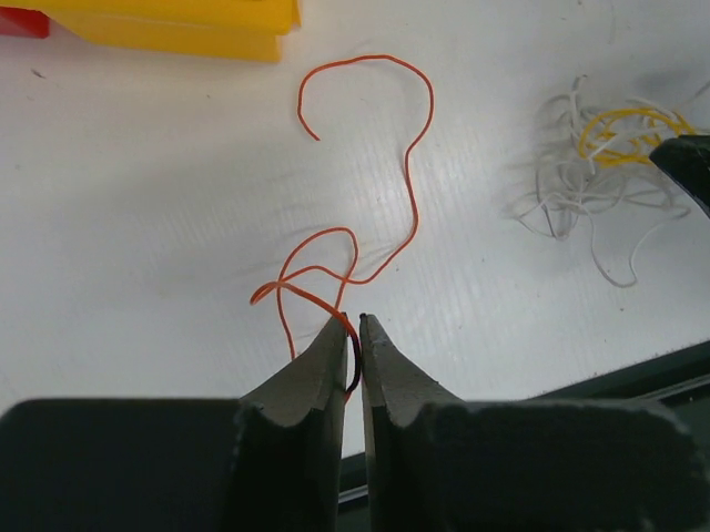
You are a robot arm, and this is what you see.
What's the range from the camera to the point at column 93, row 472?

30 mm or so.

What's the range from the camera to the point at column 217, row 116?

239 mm or so.

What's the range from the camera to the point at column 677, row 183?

183 mm or so.

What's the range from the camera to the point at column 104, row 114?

233 mm or so.

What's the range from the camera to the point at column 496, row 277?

272 mm or so.

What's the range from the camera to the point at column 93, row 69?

228 mm or so.

